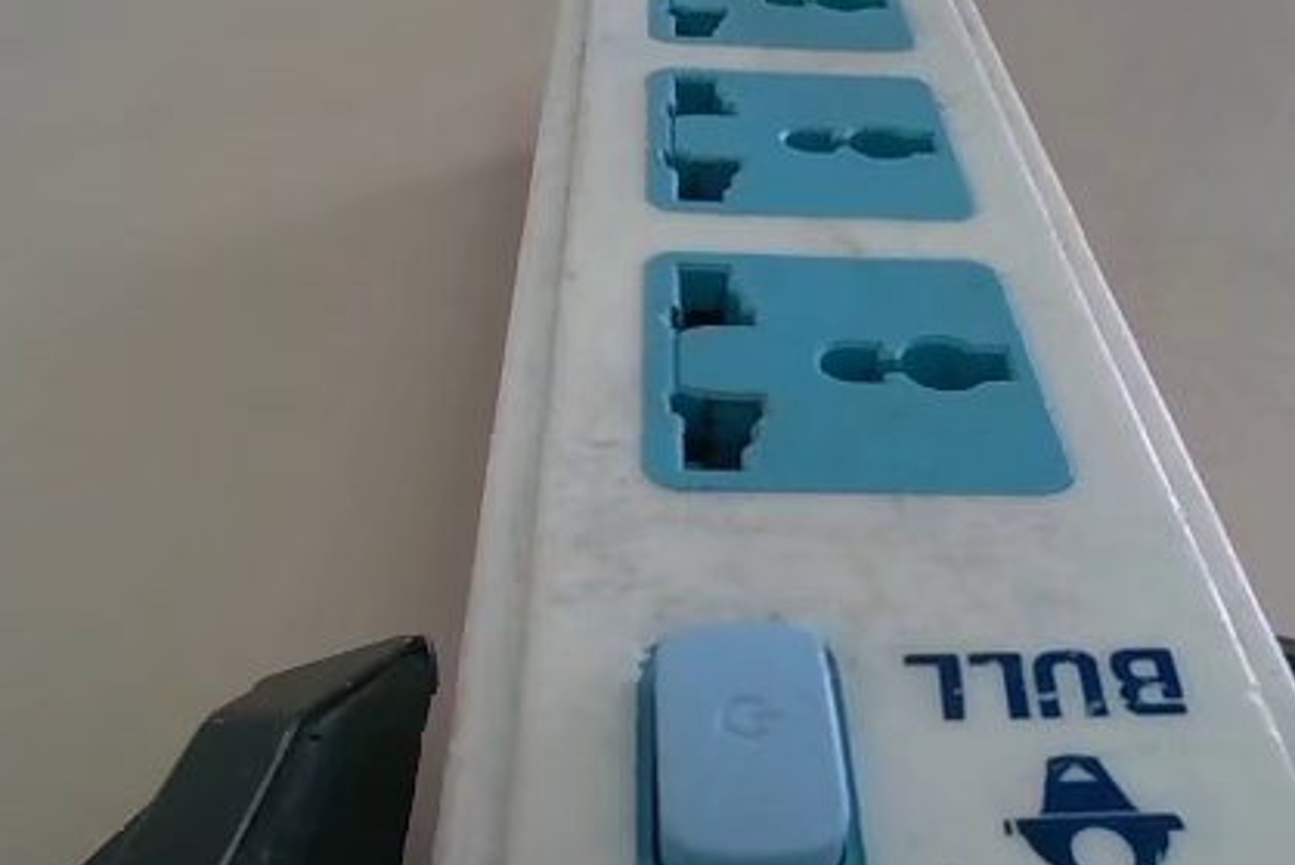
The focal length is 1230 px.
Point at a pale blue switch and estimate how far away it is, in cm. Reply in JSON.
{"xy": [745, 758], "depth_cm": 7.0}
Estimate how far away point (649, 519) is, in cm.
8.7
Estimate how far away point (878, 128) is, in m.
0.127
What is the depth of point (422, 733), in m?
0.100
